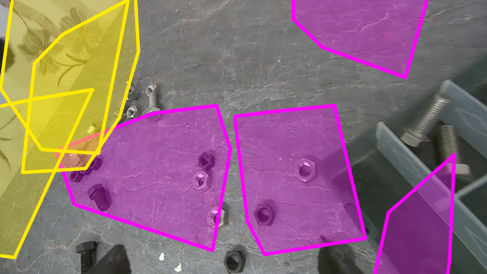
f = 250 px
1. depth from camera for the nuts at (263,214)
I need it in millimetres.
around 290 mm
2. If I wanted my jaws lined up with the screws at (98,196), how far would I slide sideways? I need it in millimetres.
195 mm to the left
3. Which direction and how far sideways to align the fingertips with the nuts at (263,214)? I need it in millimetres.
51 mm to the right
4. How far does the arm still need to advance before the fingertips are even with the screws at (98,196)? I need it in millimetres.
around 243 mm
